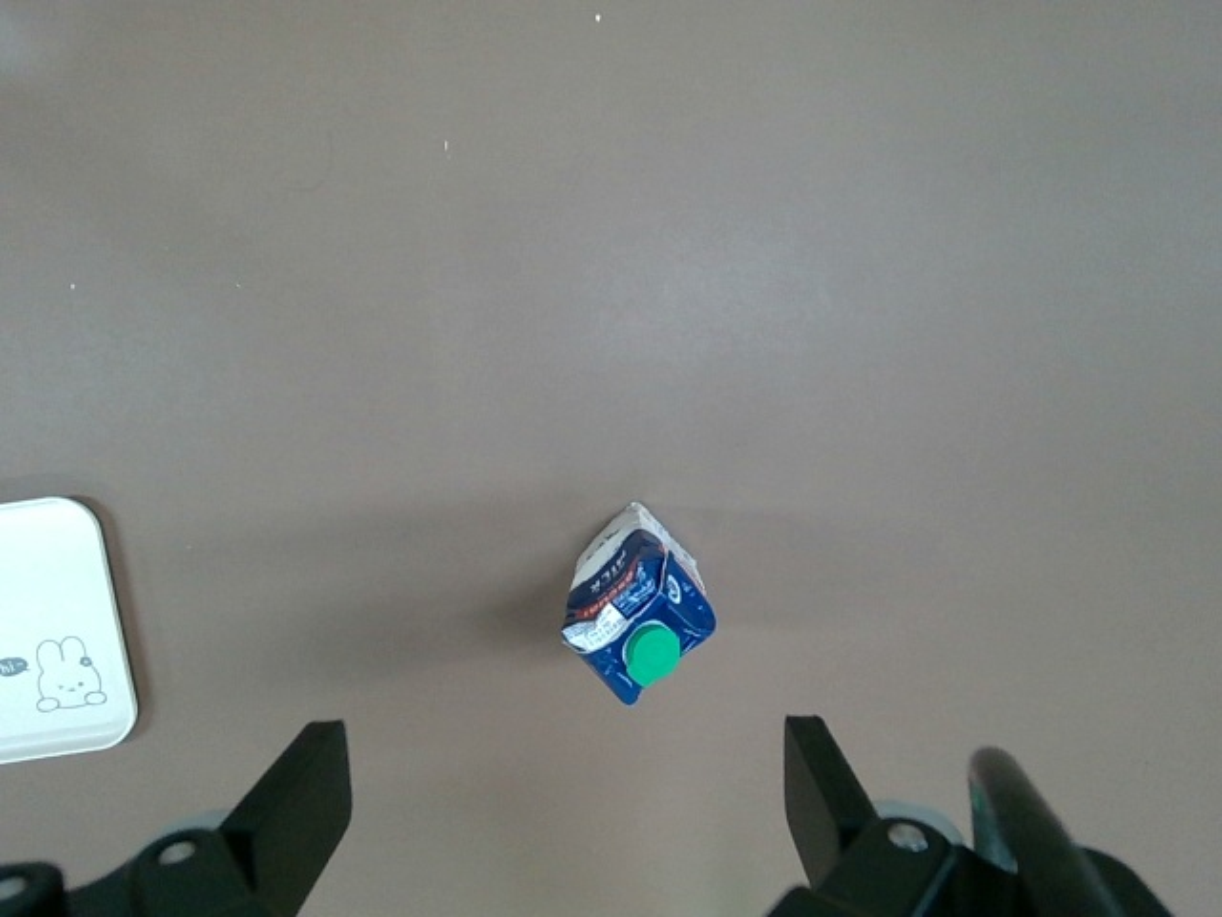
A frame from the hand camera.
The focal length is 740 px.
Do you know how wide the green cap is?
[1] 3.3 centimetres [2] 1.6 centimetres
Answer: [1]
